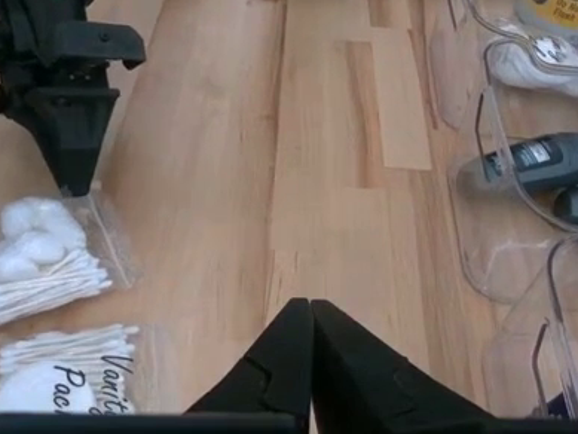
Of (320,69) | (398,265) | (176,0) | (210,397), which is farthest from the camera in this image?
(176,0)

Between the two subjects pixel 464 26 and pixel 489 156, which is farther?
pixel 464 26

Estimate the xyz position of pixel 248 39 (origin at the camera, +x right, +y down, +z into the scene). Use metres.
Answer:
(-0.042, -0.185, 0.507)

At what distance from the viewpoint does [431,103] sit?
47.0 cm

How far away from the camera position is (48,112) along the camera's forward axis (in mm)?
307

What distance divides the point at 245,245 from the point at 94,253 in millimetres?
110

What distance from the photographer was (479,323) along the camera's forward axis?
13.28 inches

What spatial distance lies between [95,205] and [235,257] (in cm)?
11.7

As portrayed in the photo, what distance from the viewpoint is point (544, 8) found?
0.535 m

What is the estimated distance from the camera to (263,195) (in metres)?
0.388

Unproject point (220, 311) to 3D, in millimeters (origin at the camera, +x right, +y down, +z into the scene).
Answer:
(-47, 65, 326)

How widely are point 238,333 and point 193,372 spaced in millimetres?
38

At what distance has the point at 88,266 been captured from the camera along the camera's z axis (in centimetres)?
32.3

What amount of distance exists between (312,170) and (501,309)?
7.07 inches

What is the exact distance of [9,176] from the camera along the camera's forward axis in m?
0.378

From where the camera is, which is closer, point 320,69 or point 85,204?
point 85,204

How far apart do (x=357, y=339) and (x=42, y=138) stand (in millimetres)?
315

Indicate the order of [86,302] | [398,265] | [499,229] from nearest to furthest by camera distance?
[86,302]
[398,265]
[499,229]

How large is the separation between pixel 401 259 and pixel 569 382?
0.517 feet

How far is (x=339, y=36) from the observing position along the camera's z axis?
522mm

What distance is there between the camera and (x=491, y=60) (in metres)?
0.356

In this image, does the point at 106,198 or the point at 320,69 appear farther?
the point at 320,69

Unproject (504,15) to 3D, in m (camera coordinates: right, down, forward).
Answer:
(0.250, -0.234, 0.574)
